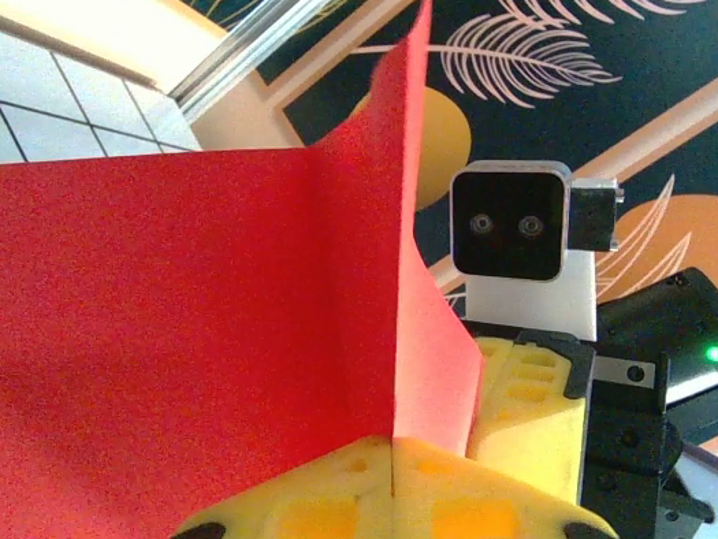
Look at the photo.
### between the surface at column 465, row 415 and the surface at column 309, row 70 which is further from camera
surface at column 309, row 70

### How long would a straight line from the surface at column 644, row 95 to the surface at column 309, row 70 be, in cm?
44.1

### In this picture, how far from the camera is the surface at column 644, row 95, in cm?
62.0

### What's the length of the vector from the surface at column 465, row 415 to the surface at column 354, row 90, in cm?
69.0

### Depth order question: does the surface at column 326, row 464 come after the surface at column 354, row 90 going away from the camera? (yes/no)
no

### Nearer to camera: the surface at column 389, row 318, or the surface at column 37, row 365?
surface at column 389, row 318

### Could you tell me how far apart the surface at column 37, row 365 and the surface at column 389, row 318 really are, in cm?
7.2

